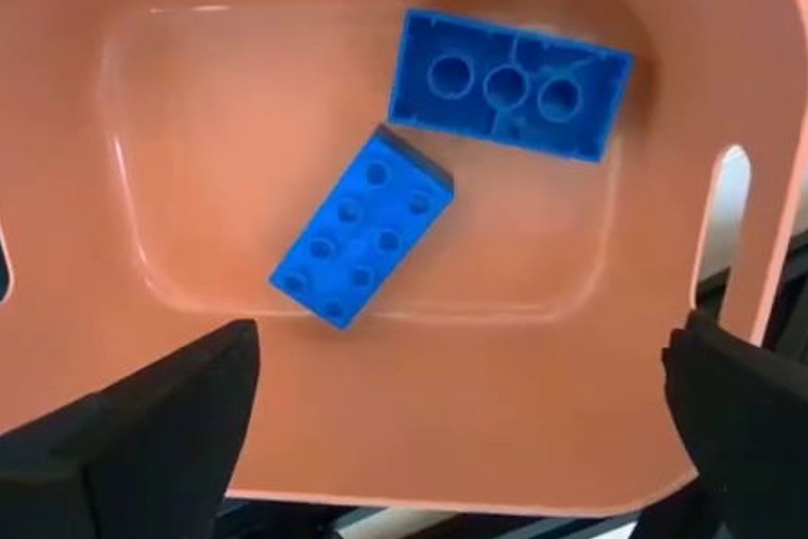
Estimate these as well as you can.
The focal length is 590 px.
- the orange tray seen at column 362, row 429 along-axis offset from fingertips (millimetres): 52
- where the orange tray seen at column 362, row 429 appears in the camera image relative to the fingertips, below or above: below
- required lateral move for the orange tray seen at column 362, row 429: left
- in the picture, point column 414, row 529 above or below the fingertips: below
